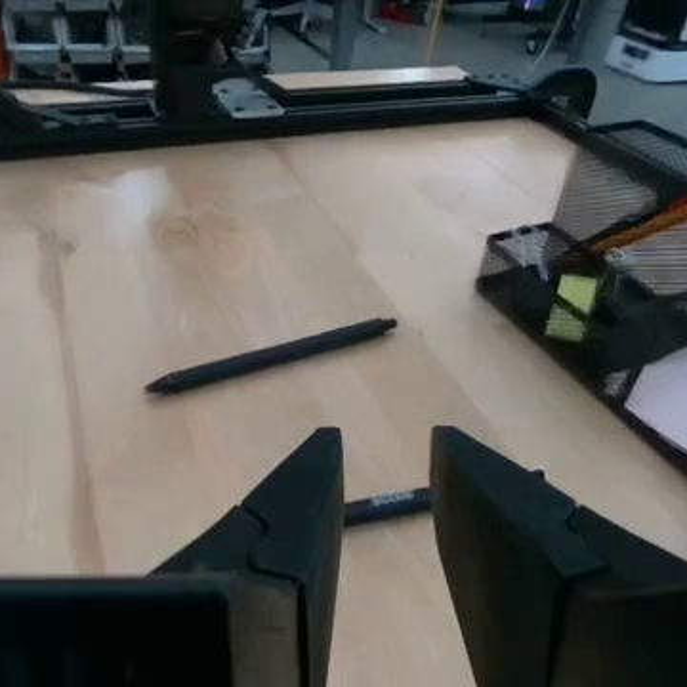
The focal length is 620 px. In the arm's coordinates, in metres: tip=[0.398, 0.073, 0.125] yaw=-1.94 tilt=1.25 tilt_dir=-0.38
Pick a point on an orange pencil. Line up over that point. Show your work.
Orange pencil: at (665, 220)
Where the gripper would land: below the image
Error right in the image ≈ 0.173 m
Error up in the image ≈ 0.227 m
Image right, in the arm's axes = (cos(yaw), sin(yaw)) = (cos(-1.94), sin(-1.94)) = (-0.361, -0.933)
Image up, in the arm's axes = (-sin(yaw), cos(yaw)) = (0.933, -0.361)
Move = error right × image right + error up × image up = 0.173 × (-0.361, -0.933) + 0.227 × (0.933, -0.361) = (0.149, -0.243) m
New position = tip + move = (0.398, 0.073) + (0.149, -0.243) = (0.547, -0.170) m
Length of the move = √(0.149² + (-0.243)²) = 0.285 m
Already lined up (within 0.02 m)? 0.285 ≥ 0.02, so no
